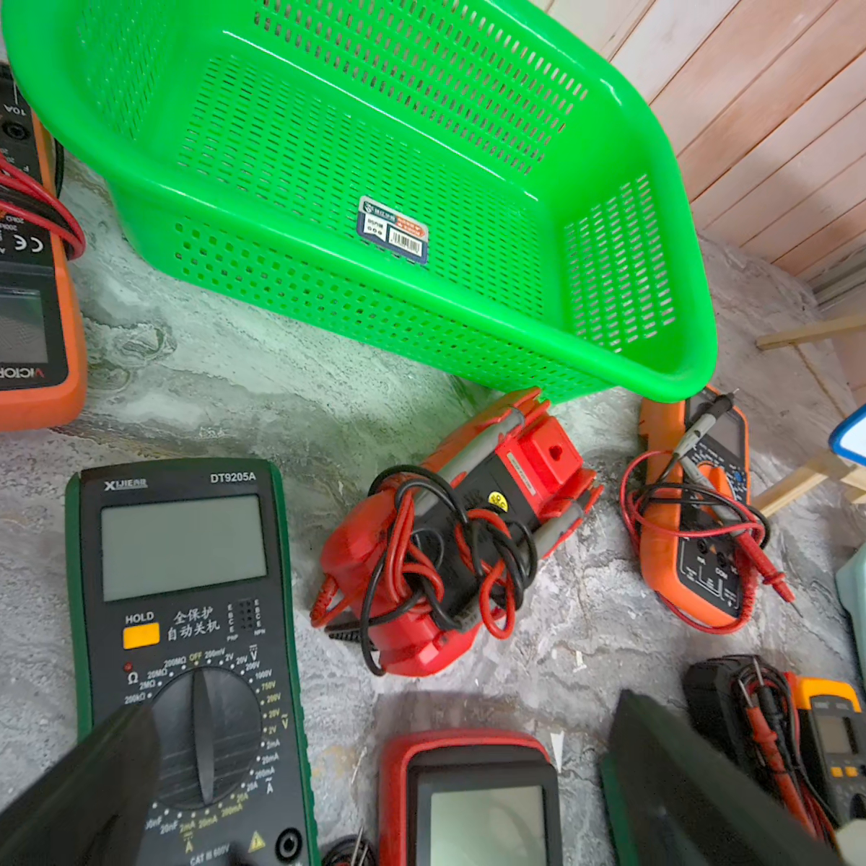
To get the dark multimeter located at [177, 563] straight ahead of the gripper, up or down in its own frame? down
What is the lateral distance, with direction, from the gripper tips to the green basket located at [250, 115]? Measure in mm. 88 left
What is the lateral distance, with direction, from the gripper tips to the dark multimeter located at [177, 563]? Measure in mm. 84 left
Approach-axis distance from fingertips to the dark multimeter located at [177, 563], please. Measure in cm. 9.3
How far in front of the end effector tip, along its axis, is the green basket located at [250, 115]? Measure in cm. 31.2
